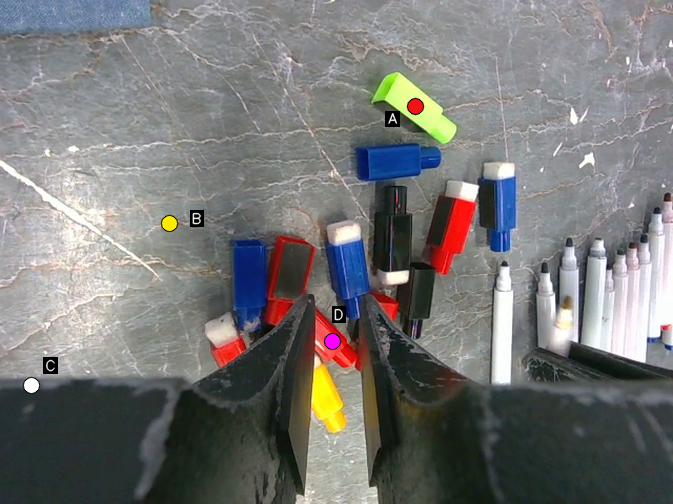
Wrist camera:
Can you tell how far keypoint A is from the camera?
15.5 centimetres.
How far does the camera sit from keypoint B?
14.6 centimetres.
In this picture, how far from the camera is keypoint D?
16.5 centimetres.
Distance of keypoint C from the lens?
3.5 centimetres.
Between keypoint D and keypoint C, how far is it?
13.5 centimetres.
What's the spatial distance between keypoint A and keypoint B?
10.0 centimetres.
